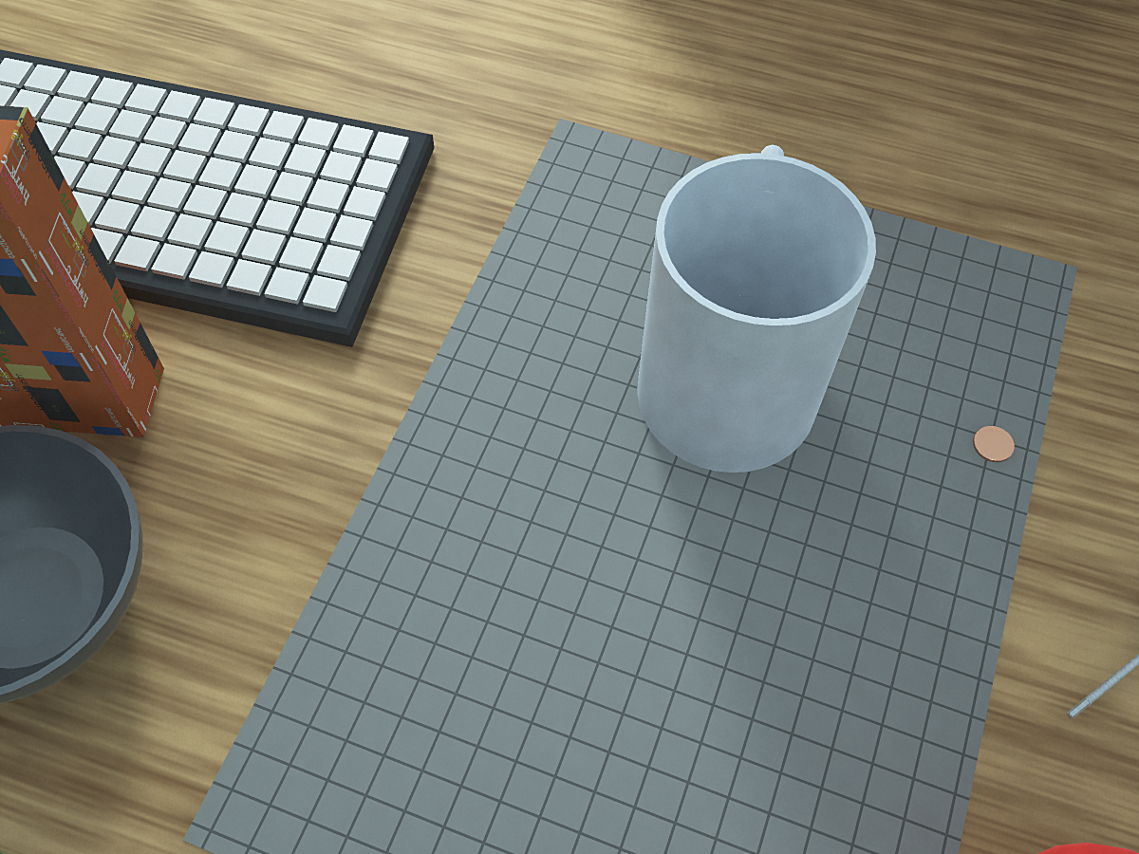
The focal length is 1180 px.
Which is closer to the camera if you compare the mug at [757, 267] and point [537, 808]?
Answer: point [537, 808]
What depth would a depth sensor at the camera report for the coin at [993, 444], in millimetres? A rough figure will do.
Answer: about 535 mm
which is nearer, point [998, 712] or point [850, 172]
Answer: point [998, 712]
Give the depth of point [374, 552] relative to the camera. In millimetres, please. A rough figure will do.
Answer: about 506 mm
